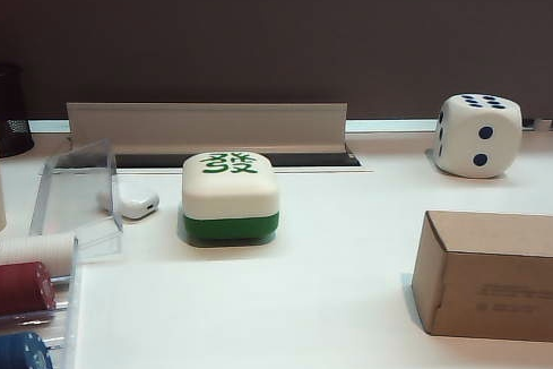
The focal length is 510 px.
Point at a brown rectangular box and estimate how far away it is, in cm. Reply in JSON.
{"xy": [528, 277], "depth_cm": 33.3}
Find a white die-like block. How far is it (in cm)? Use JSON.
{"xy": [478, 132], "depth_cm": 58.6}
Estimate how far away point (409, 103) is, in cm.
73.3
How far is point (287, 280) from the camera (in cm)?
41.4
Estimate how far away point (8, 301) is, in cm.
33.7
